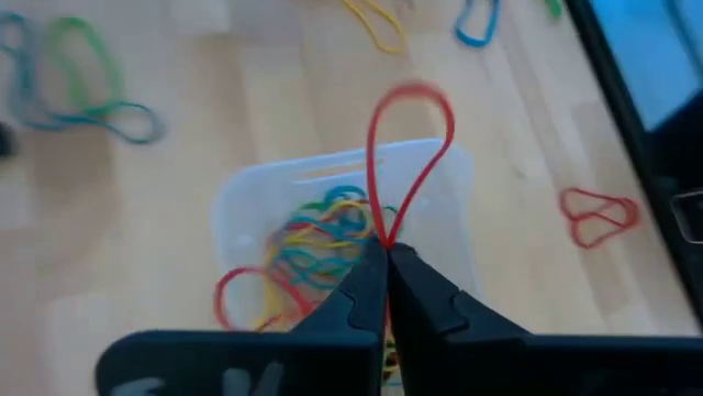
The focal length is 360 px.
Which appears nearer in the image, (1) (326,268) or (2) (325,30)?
(1) (326,268)

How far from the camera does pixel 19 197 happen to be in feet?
0.695

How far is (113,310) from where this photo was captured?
0.685ft

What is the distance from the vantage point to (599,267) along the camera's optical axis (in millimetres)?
287

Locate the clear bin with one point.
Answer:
(247, 204)

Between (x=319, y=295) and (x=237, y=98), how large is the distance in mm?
150

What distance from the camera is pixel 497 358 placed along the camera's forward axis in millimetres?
44

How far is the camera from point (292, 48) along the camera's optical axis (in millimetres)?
275

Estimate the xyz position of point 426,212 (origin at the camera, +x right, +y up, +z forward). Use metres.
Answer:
(0.054, -0.008, 0.266)

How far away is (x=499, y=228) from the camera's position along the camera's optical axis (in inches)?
10.88

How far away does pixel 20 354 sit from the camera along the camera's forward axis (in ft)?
0.639

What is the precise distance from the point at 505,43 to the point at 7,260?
40.1 centimetres

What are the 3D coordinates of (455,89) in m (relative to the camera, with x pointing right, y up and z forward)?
(0.085, 0.095, 0.298)

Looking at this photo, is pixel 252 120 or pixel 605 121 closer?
pixel 252 120

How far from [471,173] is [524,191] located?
0.048 meters

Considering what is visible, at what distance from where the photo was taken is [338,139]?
0.871 feet

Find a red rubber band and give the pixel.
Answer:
(409, 143)

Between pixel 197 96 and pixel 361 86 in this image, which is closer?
pixel 197 96

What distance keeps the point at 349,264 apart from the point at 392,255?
133 millimetres
